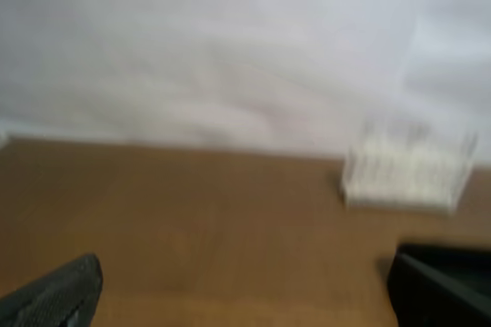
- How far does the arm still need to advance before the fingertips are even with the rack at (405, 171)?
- 0.335 meters.
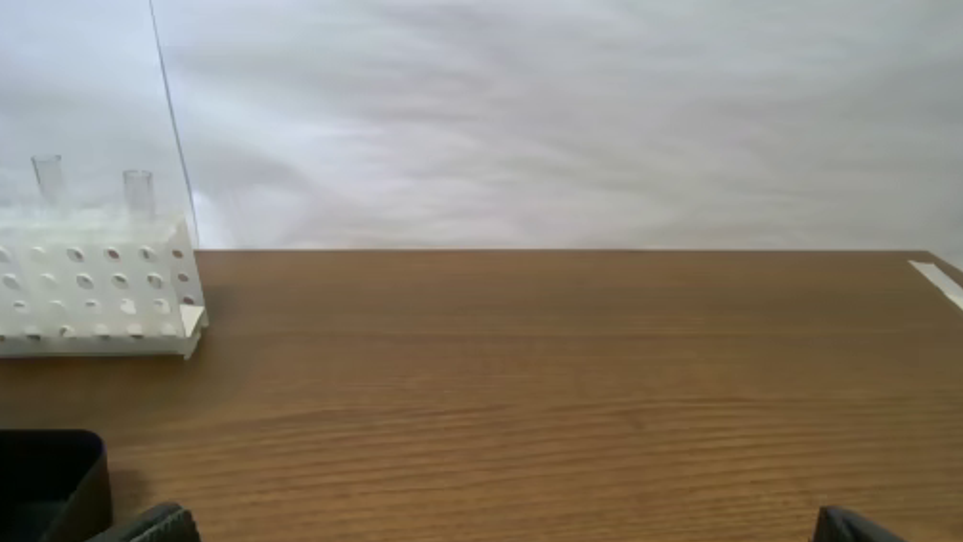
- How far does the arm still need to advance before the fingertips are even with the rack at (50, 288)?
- 0.278 meters.
